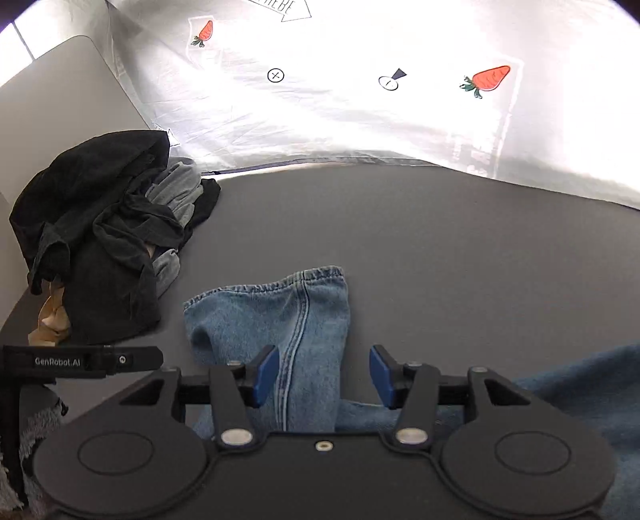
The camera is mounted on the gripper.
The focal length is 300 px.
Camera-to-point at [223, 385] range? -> about 7.9 centimeters
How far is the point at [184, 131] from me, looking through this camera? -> about 57.7 centimeters
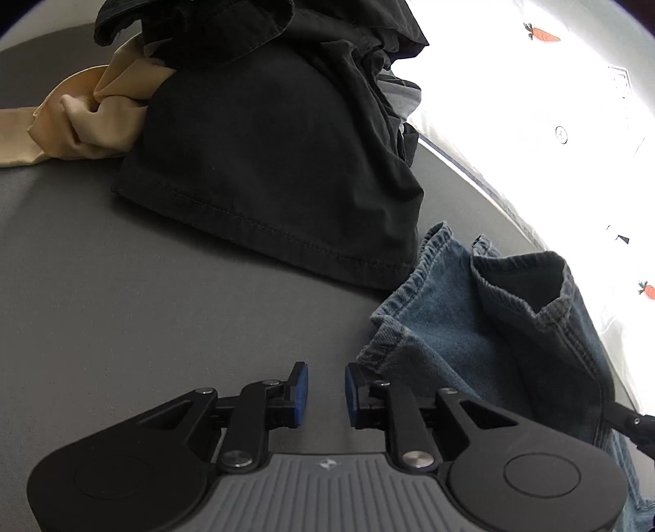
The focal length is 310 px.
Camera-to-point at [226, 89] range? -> about 17.4 centimeters
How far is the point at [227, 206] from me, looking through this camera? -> about 18.7 centimeters
